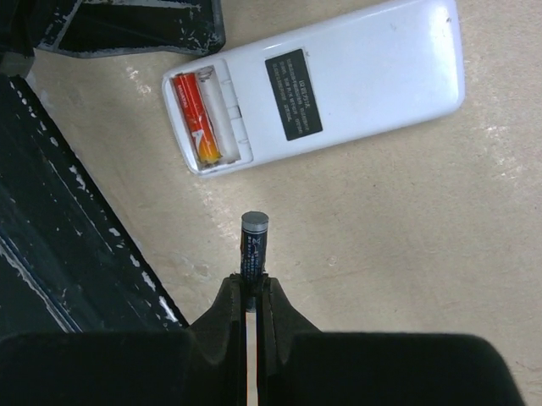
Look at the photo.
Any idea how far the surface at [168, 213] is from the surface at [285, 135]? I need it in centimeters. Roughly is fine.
About 8 cm.
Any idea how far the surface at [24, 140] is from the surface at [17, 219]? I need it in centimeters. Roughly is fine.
About 5 cm.
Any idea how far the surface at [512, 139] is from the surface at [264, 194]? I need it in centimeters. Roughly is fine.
About 13 cm.
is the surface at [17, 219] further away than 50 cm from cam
No.
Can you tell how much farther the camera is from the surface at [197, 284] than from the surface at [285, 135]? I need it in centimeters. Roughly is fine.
About 5 cm.
